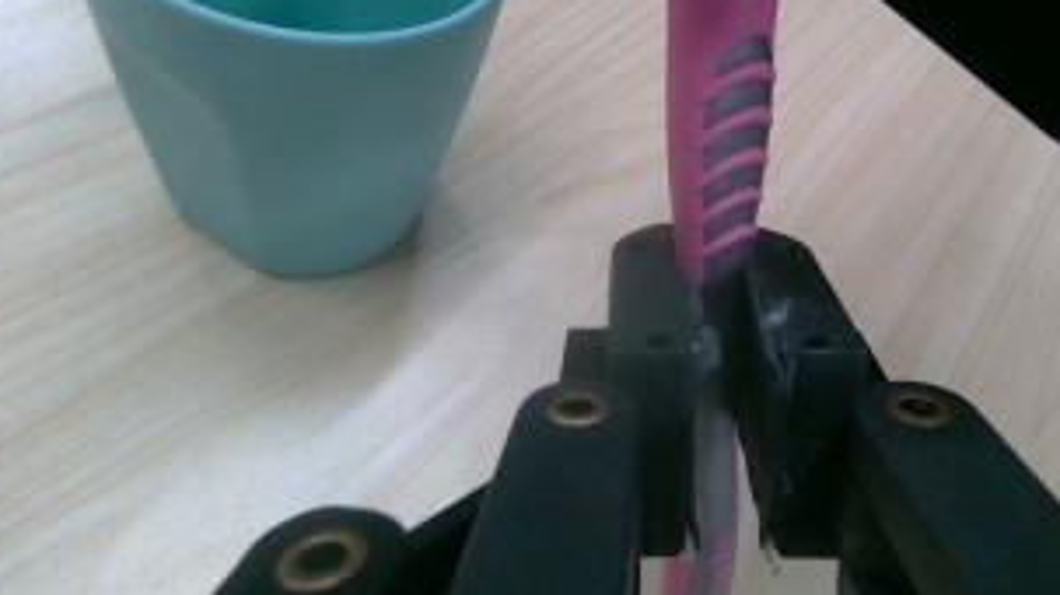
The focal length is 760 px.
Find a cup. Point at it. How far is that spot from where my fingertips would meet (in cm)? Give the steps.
Where the fingertips would meet: pixel (698, 292), depth ≈ 11.4 cm
Cup: pixel (288, 33), depth ≈ 13.4 cm
Forward = object depth - fingertip depth = 13.4 - 11.4 = 2.0 cm
Right of the fingertips ≈ -7.1 cm
Down from the fingertips ≈ -4.4 cm
Total distance = sqrt(forward^2 + right^2 + down^2) = sqrt(2.0^2 + (-7.1)^2 + (-4.4)^2) = 8.6 cm
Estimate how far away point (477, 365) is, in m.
0.222
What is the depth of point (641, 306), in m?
0.085
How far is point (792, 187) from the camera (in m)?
0.312
